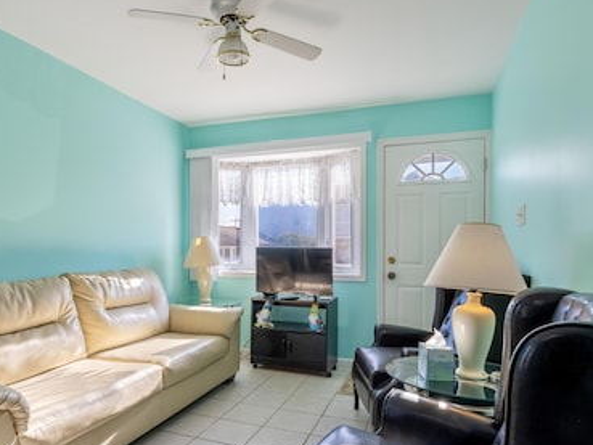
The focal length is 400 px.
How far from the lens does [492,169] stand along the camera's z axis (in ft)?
11.9

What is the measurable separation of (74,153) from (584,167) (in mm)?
3202

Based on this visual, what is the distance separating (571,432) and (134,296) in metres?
3.00

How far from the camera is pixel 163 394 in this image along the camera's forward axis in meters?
2.37

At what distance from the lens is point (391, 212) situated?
12.9 feet

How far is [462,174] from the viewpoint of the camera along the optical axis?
3.79 m

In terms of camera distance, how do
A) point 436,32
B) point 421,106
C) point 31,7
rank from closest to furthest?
1. point 31,7
2. point 436,32
3. point 421,106

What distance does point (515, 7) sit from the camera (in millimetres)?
2479

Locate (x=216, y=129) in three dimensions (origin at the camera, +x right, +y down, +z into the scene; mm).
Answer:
(-926, -1037, 4522)

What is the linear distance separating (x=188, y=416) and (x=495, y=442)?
2.06 metres

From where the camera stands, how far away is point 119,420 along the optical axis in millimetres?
2033

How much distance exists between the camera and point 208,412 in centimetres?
273

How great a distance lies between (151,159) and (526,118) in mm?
3211

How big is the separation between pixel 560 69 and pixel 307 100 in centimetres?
235

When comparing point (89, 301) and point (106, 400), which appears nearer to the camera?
point (106, 400)

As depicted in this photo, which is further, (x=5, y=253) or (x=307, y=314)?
(x=307, y=314)

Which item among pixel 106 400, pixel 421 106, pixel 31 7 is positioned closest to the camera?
pixel 106 400

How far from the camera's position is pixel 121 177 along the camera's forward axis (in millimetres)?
3564

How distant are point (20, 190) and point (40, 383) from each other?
4.38 feet

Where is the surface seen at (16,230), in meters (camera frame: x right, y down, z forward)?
(-1.90, 0.06, 2.59)

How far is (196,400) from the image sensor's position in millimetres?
2886

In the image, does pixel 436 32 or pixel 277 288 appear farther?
pixel 277 288

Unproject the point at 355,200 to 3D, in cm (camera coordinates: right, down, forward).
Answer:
(58, -21, 406)
